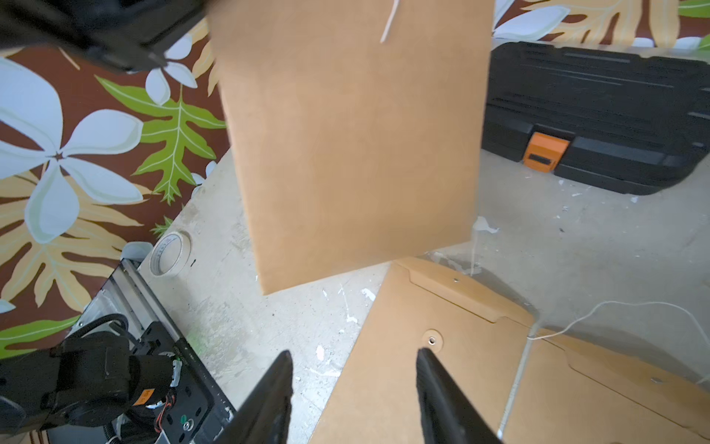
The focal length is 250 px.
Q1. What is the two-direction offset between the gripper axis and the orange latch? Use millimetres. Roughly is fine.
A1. Right 229 mm, up 29 mm

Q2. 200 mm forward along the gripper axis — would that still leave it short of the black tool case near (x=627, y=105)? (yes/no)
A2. Yes

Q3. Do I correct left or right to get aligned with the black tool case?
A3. Right

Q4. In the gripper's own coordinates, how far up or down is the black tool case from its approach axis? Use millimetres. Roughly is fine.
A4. Up 72 mm

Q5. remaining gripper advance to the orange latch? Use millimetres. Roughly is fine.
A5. 245 mm

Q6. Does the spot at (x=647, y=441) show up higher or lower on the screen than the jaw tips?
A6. Lower

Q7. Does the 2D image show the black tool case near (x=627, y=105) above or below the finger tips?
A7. Above

